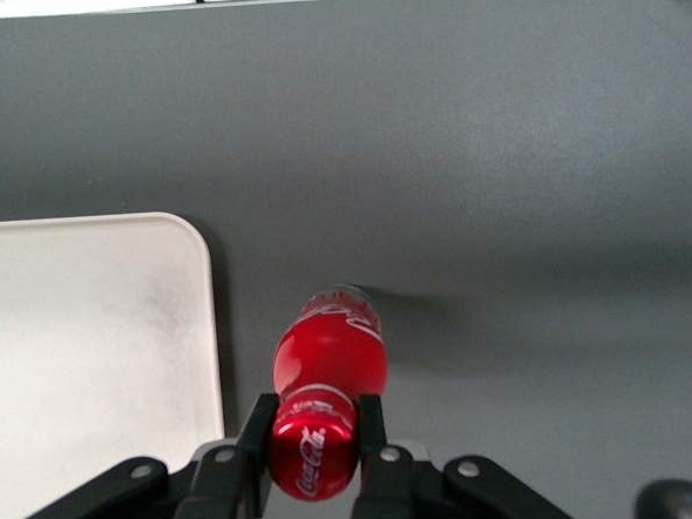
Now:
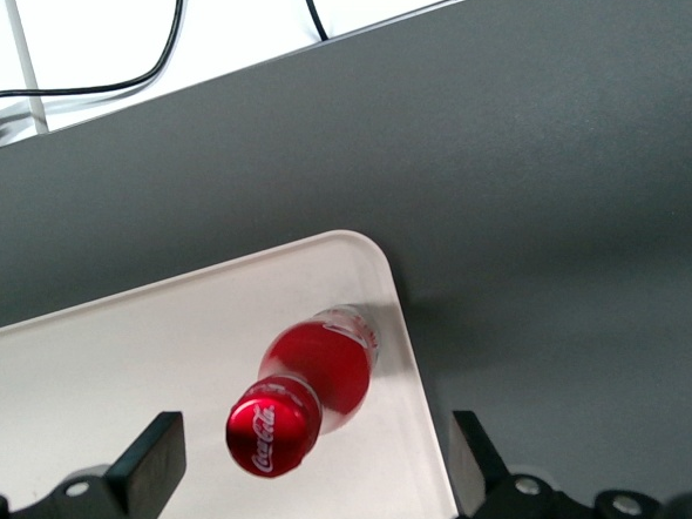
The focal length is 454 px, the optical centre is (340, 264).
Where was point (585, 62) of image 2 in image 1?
[453, 99]
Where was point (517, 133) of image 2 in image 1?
[369, 155]
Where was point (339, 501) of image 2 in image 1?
hidden
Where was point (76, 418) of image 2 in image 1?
out of view
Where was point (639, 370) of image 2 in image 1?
[427, 412]
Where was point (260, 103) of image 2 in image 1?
[113, 57]
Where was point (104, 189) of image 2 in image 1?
out of view
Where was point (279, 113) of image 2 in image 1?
[131, 73]
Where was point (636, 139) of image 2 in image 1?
[482, 190]
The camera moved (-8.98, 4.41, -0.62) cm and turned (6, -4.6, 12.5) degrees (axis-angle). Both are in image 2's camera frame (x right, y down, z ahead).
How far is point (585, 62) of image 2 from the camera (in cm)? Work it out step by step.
Match in image 1: (453, 99)
Lens distortion: small
Corrected for the turn = (453, 99) rotated by (-6, 4.6, -12.5) degrees = (455, 124)
Parallax in x = 455 - 585 = -130 px
Pixels from centre = 455 - 340 = 115 px
Depth = (focal length * move right - pixels from centre * move ahead) / parallax = (454 * (-8.98) - 115 * (-0.62)) / (-130) = (-4076.92 - (-71.3)) / (-130) = -4005.62 / (-130) = 30.8 cm
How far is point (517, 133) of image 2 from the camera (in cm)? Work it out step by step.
Match in image 1: (369, 155)
Lens distortion: small
Corrected for the turn = (369, 155) rotated by (-6, 4.6, -12.5) degrees = (386, 196)
Parallax in x = 386 - 517 = -131 px
Pixels from centre = 386 - 340 = 46 px
Depth = (focal length * move right - pixels from centre * move ahead) / parallax = (454 * (-8.98) - 46 * (-0.62)) / (-131) = (-4076.92 - (-28.52)) / (-131) = -4048.4 / (-131) = 30.9 cm
